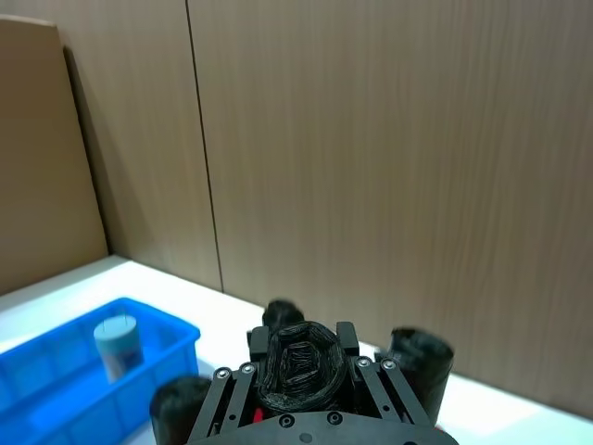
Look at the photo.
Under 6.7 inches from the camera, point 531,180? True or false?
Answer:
False.
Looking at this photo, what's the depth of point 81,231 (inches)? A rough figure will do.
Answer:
Approximately 33 inches.
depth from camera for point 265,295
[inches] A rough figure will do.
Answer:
Approximately 24 inches.
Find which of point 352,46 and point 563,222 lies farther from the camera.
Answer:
Point 352,46.
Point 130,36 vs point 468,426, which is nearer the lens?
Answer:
Point 468,426.
